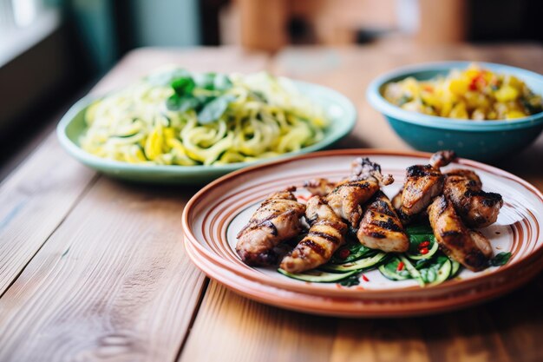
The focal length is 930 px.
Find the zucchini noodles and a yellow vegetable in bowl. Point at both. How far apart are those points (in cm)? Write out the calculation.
Zucchini noodles: pixel (201, 119), depth ≈ 87.3 cm
Yellow vegetable in bowl: pixel (467, 95), depth ≈ 87.2 cm
Offset across the image ≈ 25.1 cm
Depth offset = 87.3 - 87.2 = 0.1 cm
Total distance = √(offset across the image² + depth offset²) = √(25.1² + 0.1²) = 25.1 cm
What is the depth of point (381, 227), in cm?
67.1
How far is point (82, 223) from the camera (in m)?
0.80
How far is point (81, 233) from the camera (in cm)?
77.9
